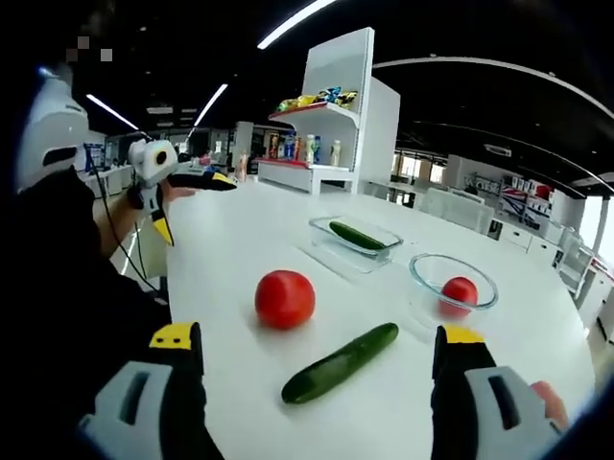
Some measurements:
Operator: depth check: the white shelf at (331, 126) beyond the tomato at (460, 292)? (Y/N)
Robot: Y
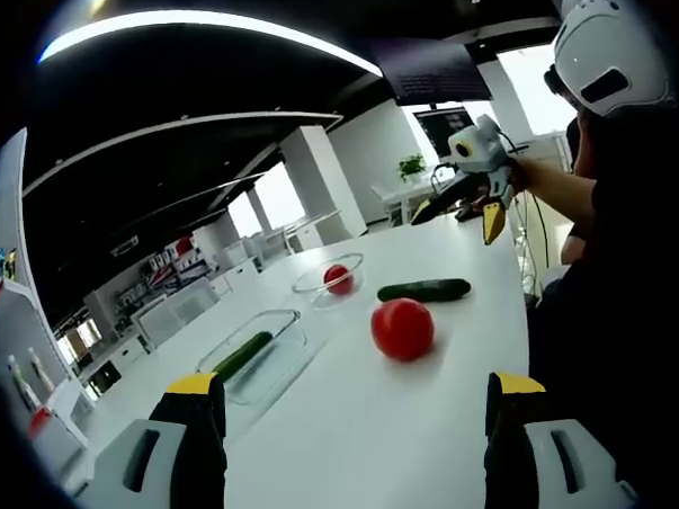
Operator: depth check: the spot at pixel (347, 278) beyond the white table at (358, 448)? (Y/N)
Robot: Y
